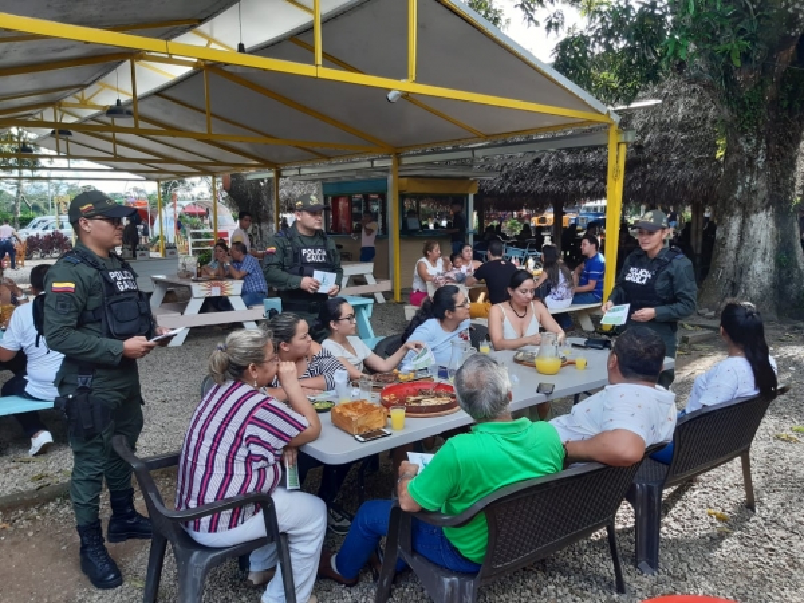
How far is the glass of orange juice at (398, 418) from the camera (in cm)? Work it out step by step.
Edges: (397, 406), (397, 430)
Physical size ≈ 10.2 cm
Apparent size = 430 − 406 = 24 px
Focal length ≈ 590 px
Distance from the camera = focal length × physical size / apparent size = 590 × 10.2 / 24 = 250.8 cm
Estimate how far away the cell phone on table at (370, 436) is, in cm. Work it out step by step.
Edges: (355, 439), (389, 431)
Physical size ≈ 14.5 cm
Apparent size = √((389 − 355)² + (439 − 431)²) = 35 px
Distance from the camera = focal length × physical size / apparent size = 590 × 14.5 / 35 = 244.4 cm
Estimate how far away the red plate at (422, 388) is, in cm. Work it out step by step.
Edges: (380, 394), (454, 389)
Physical size ≈ 37.8 cm
Apparent size = √((454 − 380)² + (394 − 389)²) = 74 px
Distance from the camera = focal length × physical size / apparent size = 590 × 37.8 / 74 = 301.4 cm
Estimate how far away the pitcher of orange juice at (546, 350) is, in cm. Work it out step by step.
Edges: (548, 331), (548, 374)
Physical size ≈ 24.6 cm
Apparent size = 374 − 331 = 43 px
Distance from the camera = focal length × physical size / apparent size = 590 × 24.6 / 43 = 337.5 cm
